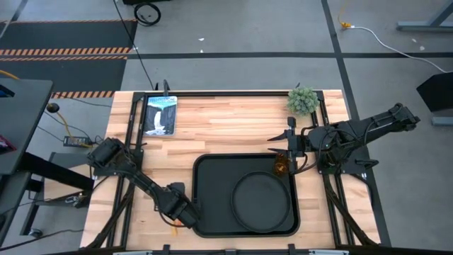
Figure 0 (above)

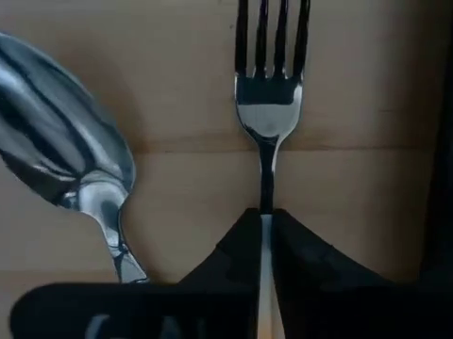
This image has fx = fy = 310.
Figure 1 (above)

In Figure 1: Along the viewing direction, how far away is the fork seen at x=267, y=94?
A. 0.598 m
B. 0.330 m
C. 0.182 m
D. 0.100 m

D

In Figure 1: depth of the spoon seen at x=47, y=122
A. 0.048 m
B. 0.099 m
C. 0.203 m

B

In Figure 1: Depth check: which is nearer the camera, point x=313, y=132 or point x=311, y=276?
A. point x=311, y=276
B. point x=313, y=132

A

